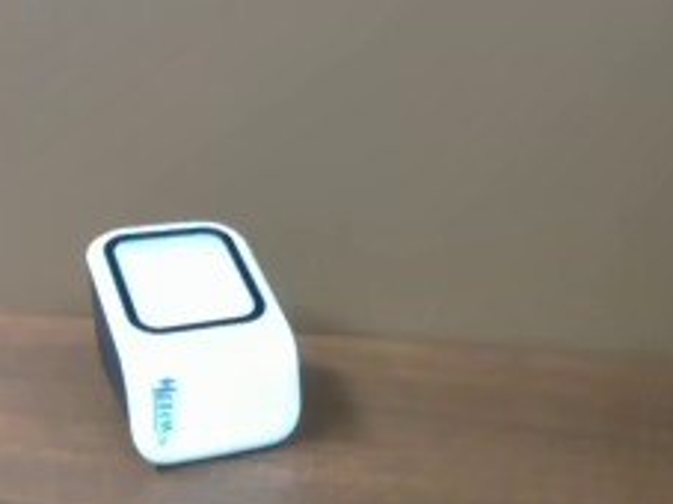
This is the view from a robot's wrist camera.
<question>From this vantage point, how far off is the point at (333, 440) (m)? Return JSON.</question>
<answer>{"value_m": 0.507}</answer>
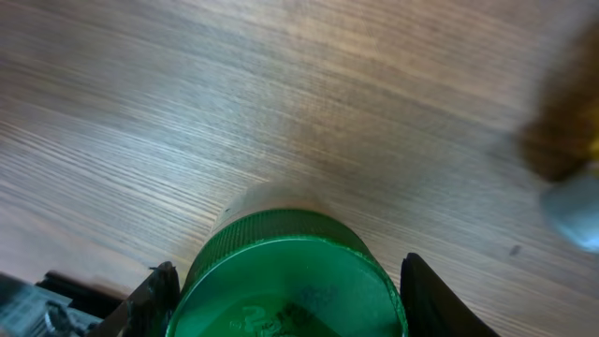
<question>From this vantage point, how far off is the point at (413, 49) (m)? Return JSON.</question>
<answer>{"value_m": 0.130}</answer>
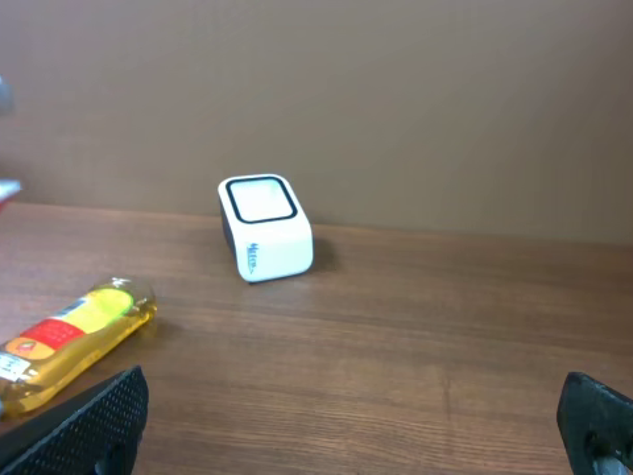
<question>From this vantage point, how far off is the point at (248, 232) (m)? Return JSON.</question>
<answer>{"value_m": 0.473}</answer>
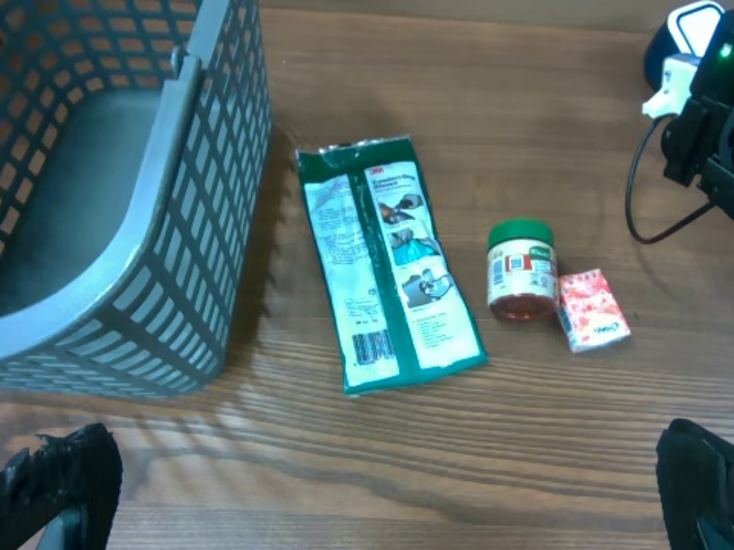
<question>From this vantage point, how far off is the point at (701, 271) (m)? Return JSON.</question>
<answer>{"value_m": 0.515}</answer>
